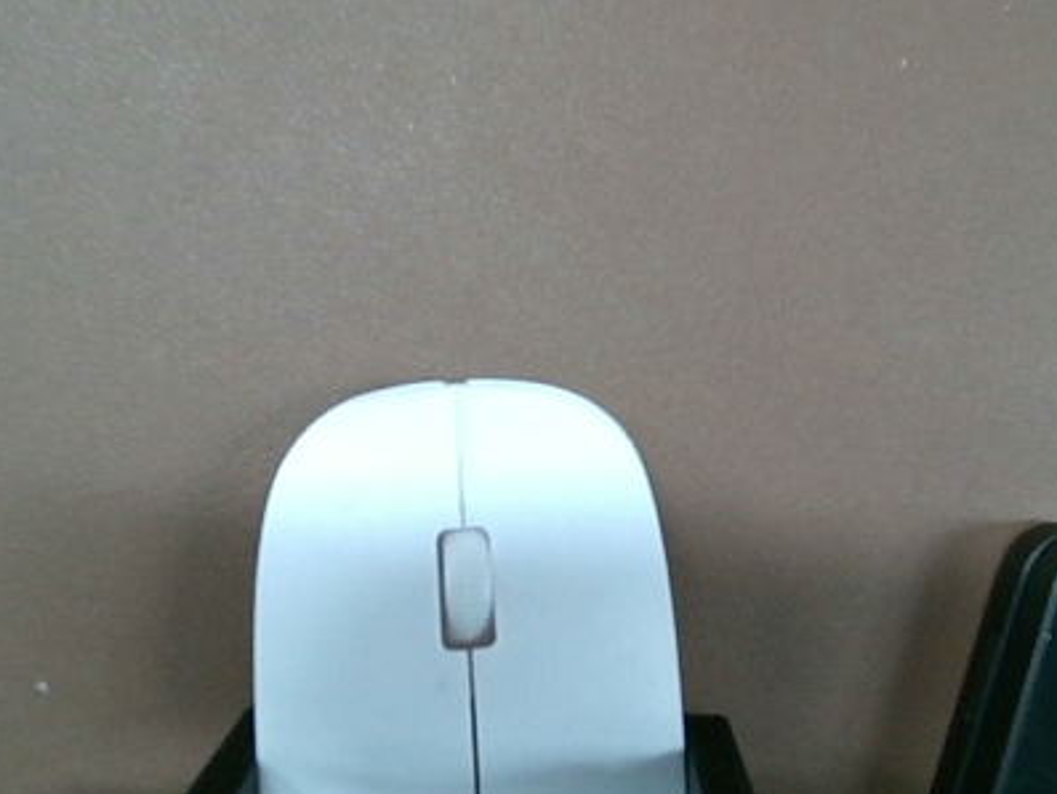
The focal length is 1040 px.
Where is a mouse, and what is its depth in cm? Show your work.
Pixel: (472, 787)
Opposite edges: (256, 696), (679, 687)
Apparent size = √((679 − 256)² + (696 − 687)²) = 423 px
Actual size ≈ 5.6 cm
Depth = focal length × actual size ÷ apparent size = 1040 × 5.6 ÷ 423 = 13.8 cm
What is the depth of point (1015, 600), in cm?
16.3
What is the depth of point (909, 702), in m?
0.170
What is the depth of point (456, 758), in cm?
13.4
